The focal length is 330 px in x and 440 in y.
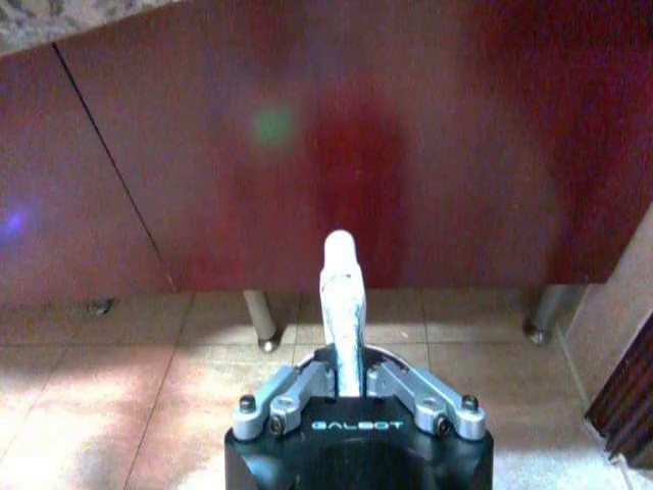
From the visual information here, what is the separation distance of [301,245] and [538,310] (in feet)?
1.59

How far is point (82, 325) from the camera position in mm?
816

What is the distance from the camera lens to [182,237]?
533 millimetres

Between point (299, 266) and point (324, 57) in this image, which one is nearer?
point (324, 57)

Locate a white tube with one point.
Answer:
[343,296]

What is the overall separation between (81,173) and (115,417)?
373 millimetres

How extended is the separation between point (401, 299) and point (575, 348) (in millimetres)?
339

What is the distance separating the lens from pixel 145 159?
463mm

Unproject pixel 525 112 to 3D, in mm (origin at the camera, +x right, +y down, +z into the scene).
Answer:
(238, -127, 398)

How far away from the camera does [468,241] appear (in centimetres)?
50.4

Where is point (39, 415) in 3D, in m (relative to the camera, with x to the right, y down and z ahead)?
(-0.596, 0.252, 0.680)

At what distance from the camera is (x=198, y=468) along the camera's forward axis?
1.850ft

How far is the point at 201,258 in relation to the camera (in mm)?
555

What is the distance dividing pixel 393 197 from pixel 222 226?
10.29 inches

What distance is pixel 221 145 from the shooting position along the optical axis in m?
0.45

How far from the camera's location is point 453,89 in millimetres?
390

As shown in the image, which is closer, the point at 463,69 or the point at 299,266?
the point at 463,69
